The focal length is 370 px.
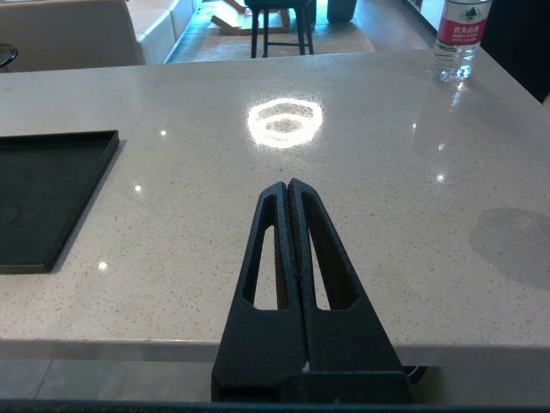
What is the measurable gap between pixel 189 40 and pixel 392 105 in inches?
106.57

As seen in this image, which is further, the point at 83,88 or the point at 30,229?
the point at 83,88

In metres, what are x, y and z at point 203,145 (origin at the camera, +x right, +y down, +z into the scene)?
(-0.101, -0.084, 0.508)

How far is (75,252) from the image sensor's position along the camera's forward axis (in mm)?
368

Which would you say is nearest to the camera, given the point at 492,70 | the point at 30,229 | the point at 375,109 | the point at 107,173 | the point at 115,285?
the point at 115,285

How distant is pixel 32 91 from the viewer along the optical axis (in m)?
0.67

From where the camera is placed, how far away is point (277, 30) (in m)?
2.77

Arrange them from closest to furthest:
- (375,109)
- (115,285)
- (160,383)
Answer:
(115,285), (375,109), (160,383)

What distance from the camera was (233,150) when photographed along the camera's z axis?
0.49 metres

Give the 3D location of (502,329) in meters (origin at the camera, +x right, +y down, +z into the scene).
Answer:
(0.177, 0.096, 0.295)

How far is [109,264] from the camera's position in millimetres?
355

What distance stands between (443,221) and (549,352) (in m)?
0.14

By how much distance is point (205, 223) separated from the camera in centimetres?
39.5

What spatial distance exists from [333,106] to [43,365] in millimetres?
1157

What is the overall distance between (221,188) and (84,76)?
48.1 centimetres

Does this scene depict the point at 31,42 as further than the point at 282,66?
Yes

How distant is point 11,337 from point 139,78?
1.739 feet

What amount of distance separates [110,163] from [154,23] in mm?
1965

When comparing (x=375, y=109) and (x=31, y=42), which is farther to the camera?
(x=31, y=42)

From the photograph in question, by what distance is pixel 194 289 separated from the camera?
0.33 metres

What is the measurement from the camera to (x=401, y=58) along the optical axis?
692mm

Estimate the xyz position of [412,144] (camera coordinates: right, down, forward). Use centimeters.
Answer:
(17.7, -7.9, 48.8)

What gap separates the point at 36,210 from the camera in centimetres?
41.8
